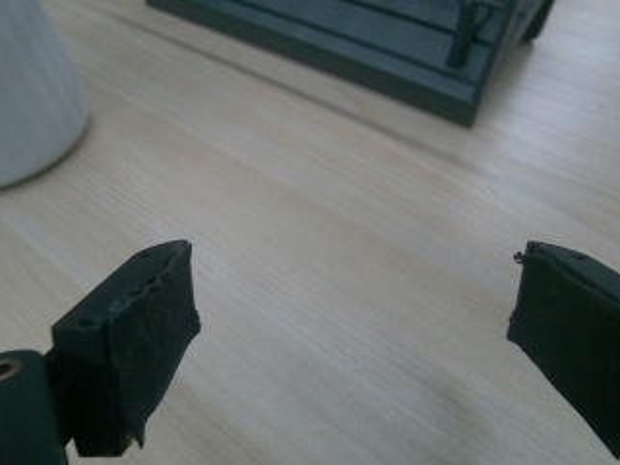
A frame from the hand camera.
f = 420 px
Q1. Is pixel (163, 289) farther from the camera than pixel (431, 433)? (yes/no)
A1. No.

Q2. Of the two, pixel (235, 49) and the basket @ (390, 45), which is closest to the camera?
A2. The basket @ (390, 45).

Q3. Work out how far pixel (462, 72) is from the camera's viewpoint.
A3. 0.191 metres.

